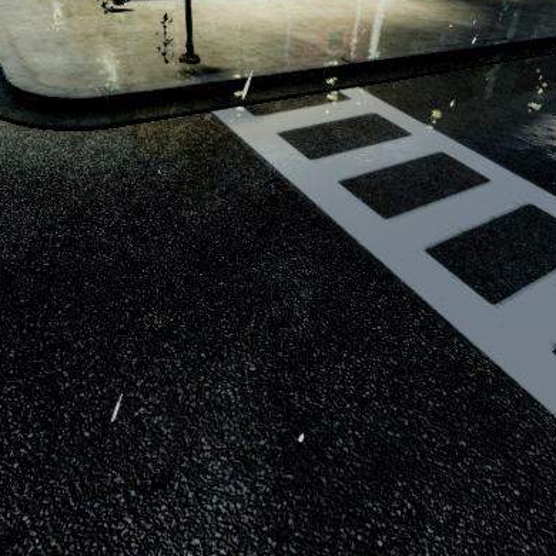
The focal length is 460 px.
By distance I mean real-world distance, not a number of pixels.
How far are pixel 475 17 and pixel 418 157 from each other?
28.5 ft

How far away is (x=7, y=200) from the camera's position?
4.61 metres

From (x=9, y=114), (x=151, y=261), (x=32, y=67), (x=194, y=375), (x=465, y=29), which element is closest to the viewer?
(x=194, y=375)

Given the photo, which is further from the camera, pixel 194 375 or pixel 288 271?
pixel 288 271

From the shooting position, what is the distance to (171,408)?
3.17 meters

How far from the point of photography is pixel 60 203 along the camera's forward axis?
4647 mm

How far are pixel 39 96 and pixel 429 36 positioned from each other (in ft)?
27.3

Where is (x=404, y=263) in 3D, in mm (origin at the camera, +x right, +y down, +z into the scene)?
(1222, -167, 4396)

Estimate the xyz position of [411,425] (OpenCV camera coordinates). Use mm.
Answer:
(900, 964, 3212)

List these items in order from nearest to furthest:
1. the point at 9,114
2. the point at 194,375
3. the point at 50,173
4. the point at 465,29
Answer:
the point at 194,375 → the point at 50,173 → the point at 9,114 → the point at 465,29

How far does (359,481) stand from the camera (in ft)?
9.63

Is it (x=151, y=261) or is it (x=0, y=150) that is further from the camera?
(x=0, y=150)

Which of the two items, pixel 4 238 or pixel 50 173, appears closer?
pixel 4 238

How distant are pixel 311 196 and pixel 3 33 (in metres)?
6.49

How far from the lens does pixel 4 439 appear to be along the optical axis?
2.95 metres

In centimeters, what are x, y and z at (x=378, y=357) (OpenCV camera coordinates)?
(77, 58, 359)

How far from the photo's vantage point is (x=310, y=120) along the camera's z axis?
258 inches

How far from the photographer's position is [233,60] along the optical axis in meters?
7.45

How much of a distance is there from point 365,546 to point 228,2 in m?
11.6

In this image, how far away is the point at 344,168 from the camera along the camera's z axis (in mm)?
5599

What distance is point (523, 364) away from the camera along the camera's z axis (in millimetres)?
3647

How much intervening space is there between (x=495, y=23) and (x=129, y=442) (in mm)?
13272

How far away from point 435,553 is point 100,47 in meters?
8.14
